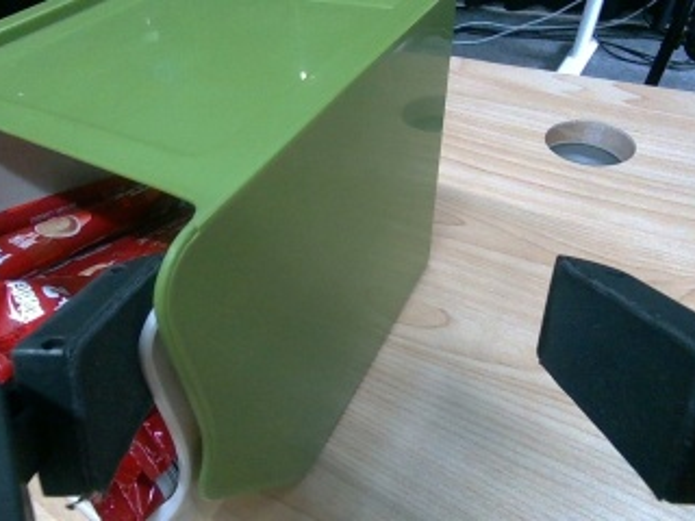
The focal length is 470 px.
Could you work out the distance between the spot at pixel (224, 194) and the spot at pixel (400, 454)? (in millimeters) 133 mm
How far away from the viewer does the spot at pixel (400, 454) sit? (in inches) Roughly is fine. 7 in
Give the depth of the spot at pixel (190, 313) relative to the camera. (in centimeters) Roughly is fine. 8 cm
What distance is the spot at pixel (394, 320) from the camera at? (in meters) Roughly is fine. 0.21 m
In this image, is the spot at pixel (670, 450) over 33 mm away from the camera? Yes
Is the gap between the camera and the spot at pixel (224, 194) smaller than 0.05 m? No
